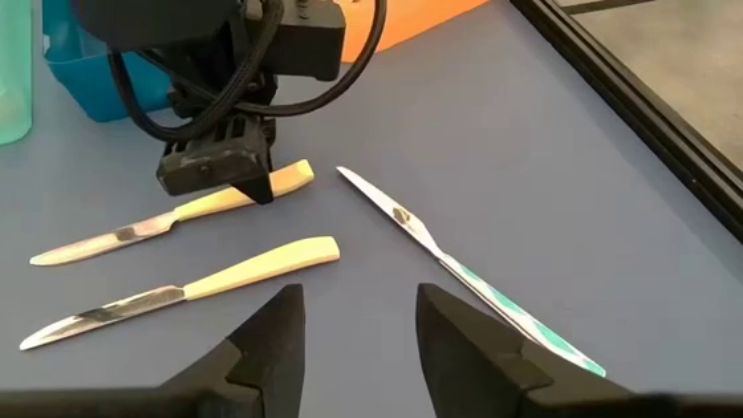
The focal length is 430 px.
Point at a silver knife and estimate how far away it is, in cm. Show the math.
Pixel: (313, 251)
Opposite edges: (36, 331), (335, 244)
Span in pixels = √((335 − 36)² + (331 − 244)²) = 311 px
Actual span ≈ 20.7 cm
Depth = focal length × actual span ÷ span in pixels = 430 × 20.7 ÷ 311 = 28.6 cm
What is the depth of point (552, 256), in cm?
31.1
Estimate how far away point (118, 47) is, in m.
0.17
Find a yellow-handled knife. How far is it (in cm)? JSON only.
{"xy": [293, 177], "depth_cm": 33.9}
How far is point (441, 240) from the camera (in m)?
0.32
